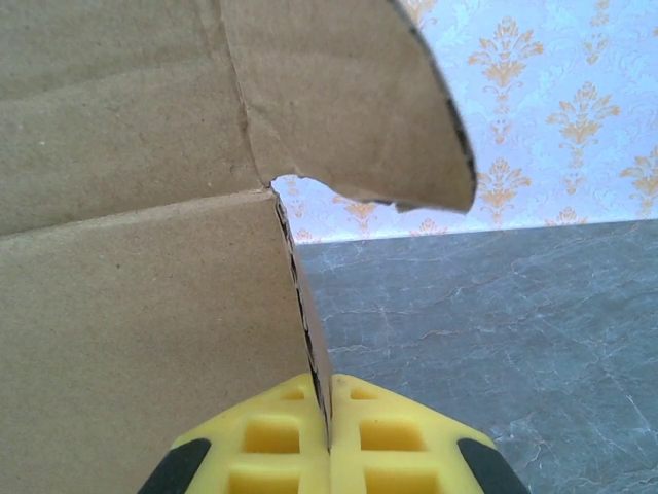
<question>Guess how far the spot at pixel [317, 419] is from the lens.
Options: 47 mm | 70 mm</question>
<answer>70 mm</answer>
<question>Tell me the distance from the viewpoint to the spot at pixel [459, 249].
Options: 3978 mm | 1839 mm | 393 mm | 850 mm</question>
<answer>393 mm</answer>
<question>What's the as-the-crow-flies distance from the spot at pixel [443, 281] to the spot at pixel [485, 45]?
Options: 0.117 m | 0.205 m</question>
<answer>0.205 m</answer>
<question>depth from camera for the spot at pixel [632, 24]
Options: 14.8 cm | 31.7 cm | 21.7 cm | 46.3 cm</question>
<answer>31.7 cm</answer>
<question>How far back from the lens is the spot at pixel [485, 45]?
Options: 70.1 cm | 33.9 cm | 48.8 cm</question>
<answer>33.9 cm</answer>
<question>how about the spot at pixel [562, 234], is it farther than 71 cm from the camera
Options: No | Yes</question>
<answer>No</answer>
